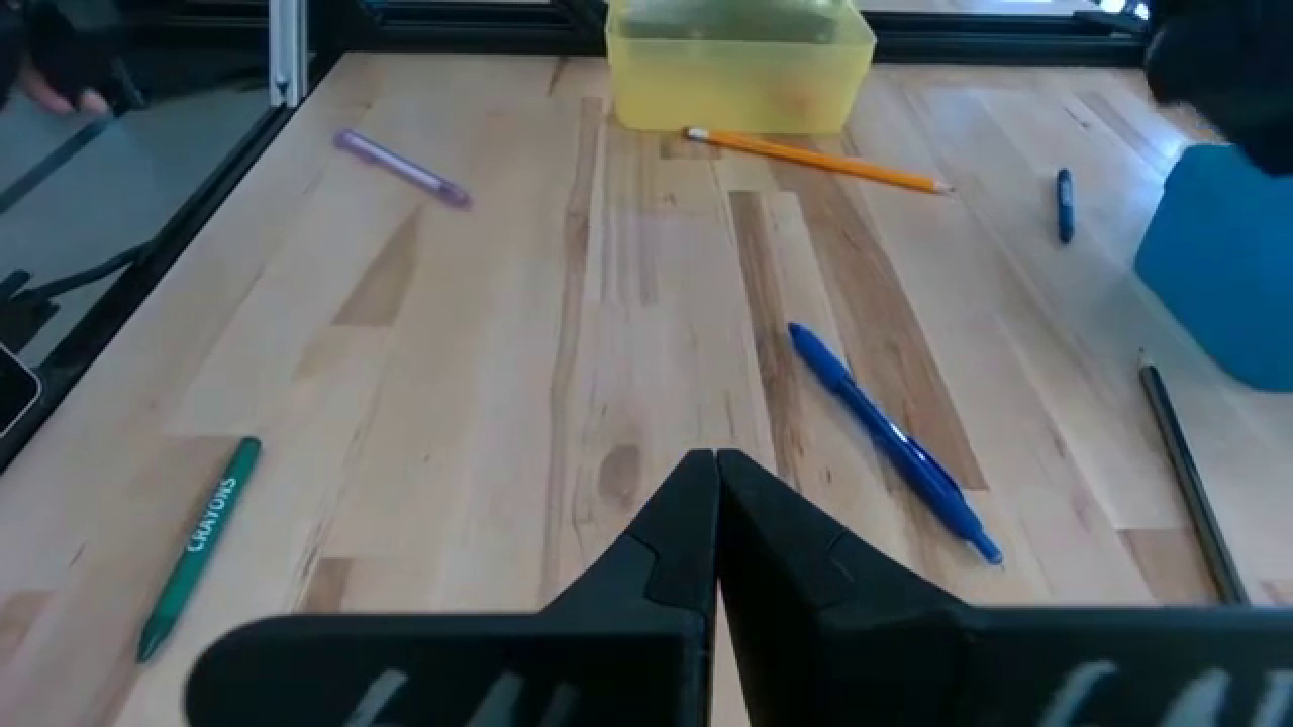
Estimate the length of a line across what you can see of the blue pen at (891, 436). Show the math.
Real size ≈ 13.7 cm
Opposite edges: (794, 323), (999, 562)
Size in the image = √((999 - 794)² + (562 - 323)²) = 315 px
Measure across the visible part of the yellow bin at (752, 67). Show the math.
Real size ≈ 17.6 cm
Opposite edges: (611, 66), (869, 66)
Size in the image = 869 - 611 = 258 px
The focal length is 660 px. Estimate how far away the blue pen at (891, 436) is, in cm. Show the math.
Distance = focal length × real size / size in the image = 660 × 13.7 / 315 = 28.7 cm
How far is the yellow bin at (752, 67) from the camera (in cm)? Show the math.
Distance = focal length × real size / size in the image = 660 × 17.6 / 258 = 45.0 cm
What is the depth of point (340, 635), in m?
0.035
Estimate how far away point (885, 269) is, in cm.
37.0
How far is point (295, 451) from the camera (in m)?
0.271
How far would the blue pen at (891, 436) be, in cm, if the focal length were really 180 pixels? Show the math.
Distance = focal length × real size / size in the image = 180 × 13.7 / 315 = 7.8 cm
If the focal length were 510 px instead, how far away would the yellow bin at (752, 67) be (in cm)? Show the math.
Distance = focal length × real size / size in the image = 510 × 17.6 / 258 = 34.8 cm
